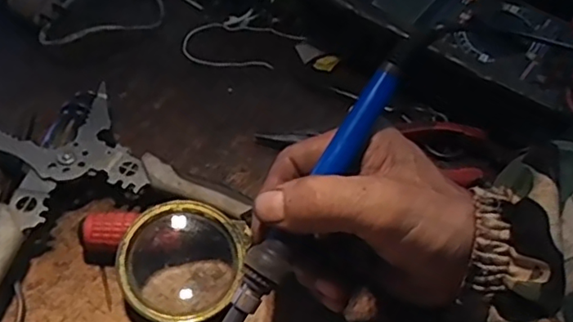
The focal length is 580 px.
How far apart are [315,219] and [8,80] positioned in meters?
0.320

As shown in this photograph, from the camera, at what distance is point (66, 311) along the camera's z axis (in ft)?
1.083

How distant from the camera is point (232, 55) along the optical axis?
1.504 feet

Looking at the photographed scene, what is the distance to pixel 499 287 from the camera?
10.20 inches

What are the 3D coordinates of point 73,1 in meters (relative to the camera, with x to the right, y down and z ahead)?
(-0.178, -0.133, 0.517)

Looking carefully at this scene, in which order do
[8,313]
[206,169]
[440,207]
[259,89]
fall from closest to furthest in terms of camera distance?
[440,207]
[8,313]
[206,169]
[259,89]

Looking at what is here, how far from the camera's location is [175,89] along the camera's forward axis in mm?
447

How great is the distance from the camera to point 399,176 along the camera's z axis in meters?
0.265

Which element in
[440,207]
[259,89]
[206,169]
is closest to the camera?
[440,207]

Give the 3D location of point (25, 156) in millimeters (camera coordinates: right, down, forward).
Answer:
(-158, -2, 368)

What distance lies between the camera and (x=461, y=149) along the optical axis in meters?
0.386

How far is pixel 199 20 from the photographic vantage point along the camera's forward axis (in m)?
0.501

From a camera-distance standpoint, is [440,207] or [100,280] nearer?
[440,207]

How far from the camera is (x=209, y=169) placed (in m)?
0.393

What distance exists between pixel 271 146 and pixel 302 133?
23 mm

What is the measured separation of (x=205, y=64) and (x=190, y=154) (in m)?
0.089

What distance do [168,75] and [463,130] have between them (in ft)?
0.738

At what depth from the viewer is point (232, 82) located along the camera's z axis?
0.449 m

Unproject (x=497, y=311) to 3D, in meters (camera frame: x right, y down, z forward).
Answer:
(0.099, 0.071, 0.263)

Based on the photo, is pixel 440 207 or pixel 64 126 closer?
pixel 440 207

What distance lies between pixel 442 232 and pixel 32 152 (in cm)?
25.5

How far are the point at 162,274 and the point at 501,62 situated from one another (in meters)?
0.256

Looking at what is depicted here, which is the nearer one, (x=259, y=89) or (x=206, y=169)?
(x=206, y=169)
